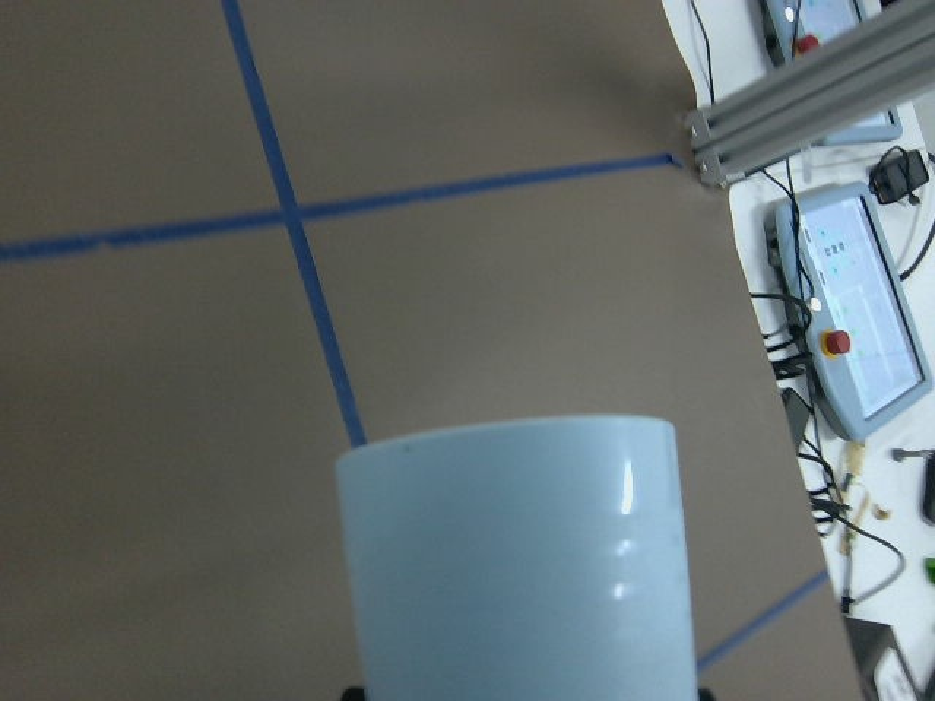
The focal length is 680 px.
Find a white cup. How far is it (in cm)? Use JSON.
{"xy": [517, 562], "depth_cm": 10.6}
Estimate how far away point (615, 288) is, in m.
0.530
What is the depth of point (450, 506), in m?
0.109
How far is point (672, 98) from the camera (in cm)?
59.6
